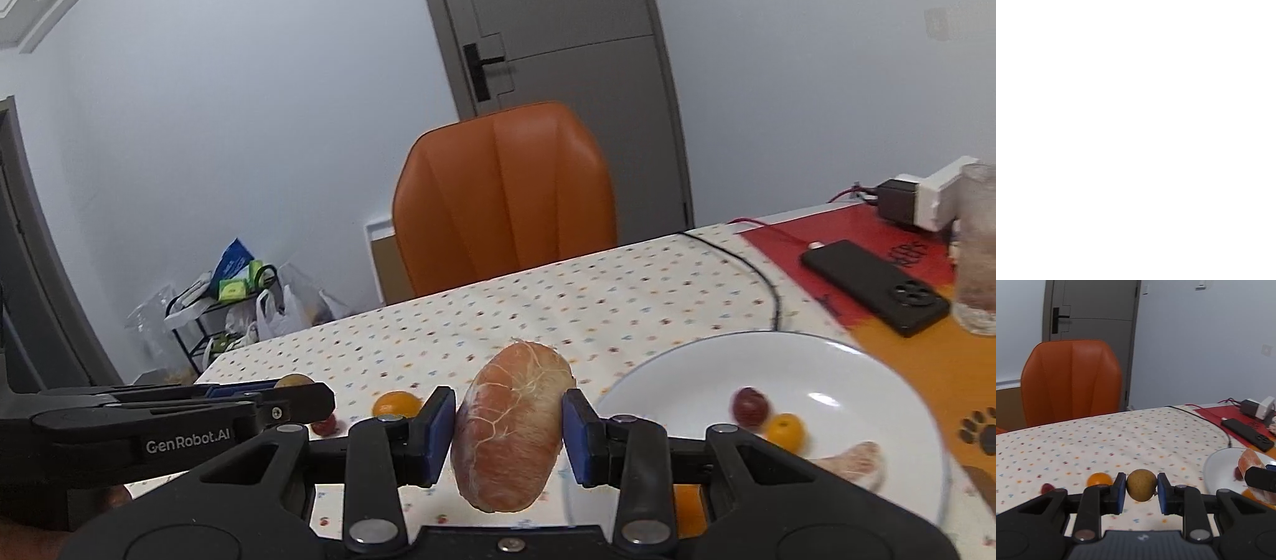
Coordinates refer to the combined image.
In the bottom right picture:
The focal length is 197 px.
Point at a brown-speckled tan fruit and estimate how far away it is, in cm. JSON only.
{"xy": [1142, 485], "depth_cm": 13.3}
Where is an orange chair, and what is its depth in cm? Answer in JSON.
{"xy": [1071, 381], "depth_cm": 90.1}
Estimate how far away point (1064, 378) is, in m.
0.873
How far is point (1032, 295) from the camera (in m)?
1.156
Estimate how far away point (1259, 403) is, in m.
0.582
